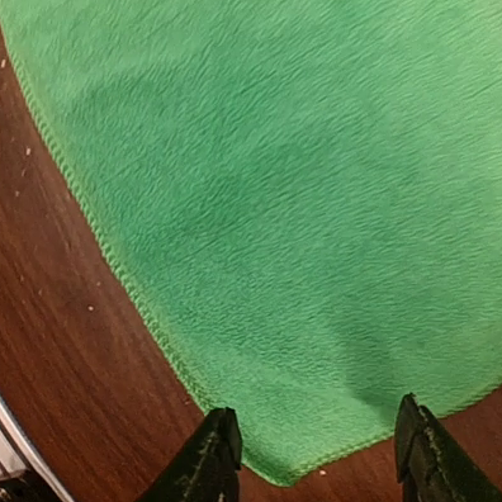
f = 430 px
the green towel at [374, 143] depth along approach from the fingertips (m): 0.071
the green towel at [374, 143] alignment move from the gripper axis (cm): 1.8 to the right and 4.8 up
